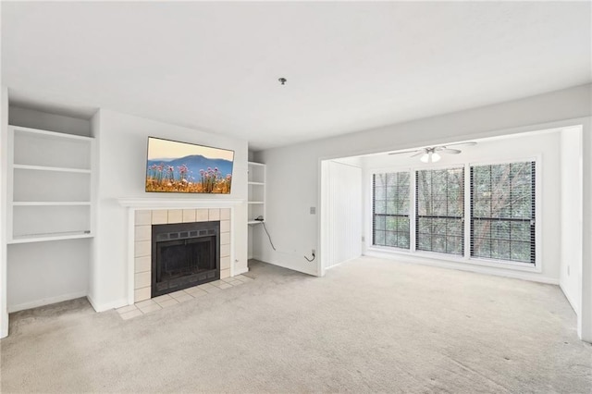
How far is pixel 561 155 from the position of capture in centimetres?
396

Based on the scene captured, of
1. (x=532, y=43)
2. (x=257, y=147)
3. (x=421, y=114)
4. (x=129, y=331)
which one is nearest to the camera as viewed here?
(x=532, y=43)

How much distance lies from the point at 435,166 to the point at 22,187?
648 centimetres

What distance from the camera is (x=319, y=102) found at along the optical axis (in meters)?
2.89

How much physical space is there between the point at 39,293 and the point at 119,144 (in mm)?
2105

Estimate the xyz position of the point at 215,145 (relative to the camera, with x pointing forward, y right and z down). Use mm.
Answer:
(4371, -1361, -864)

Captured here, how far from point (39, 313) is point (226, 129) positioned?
3.25 m

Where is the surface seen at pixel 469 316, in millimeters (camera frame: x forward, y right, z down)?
(2957, 1974, 1363)

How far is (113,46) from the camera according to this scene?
1.83 meters

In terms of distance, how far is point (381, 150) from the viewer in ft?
12.6

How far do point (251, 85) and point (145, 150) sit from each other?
200cm

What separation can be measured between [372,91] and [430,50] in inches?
29.5

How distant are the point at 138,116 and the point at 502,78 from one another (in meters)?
4.09

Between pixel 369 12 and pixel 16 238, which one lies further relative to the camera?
pixel 16 238

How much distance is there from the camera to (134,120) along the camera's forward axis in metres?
3.44

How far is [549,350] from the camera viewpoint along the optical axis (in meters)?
2.31

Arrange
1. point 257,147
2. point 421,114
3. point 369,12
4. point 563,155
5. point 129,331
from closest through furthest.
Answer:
point 369,12
point 129,331
point 421,114
point 563,155
point 257,147

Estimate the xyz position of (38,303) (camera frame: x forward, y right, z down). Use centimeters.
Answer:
(322, -320, 133)

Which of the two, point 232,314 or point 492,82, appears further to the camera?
point 232,314

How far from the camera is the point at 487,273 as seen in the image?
463 centimetres

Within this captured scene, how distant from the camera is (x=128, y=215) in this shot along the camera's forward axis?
3.36m

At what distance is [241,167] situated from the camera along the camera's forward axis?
4750 mm

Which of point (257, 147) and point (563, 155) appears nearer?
point (563, 155)
